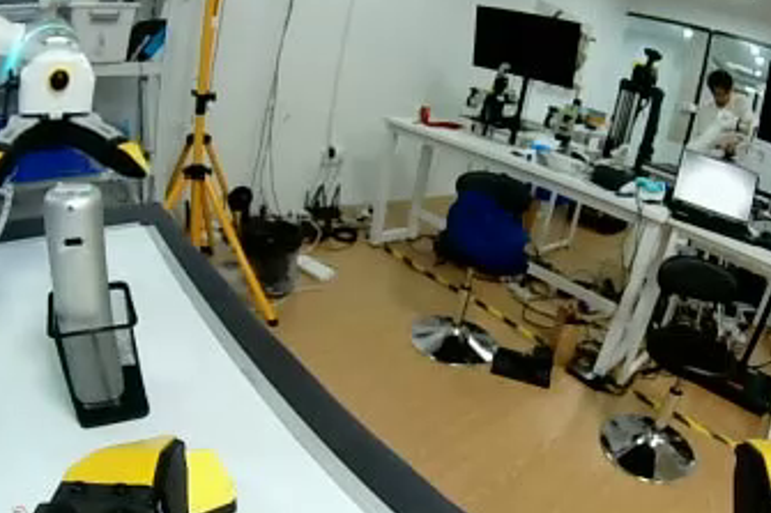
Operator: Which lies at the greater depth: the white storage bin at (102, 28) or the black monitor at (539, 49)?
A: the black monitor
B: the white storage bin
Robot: A
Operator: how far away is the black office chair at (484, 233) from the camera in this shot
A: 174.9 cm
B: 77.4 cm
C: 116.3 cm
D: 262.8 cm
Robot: A
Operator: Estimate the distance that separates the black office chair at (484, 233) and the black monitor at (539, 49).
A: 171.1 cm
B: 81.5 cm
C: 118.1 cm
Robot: C
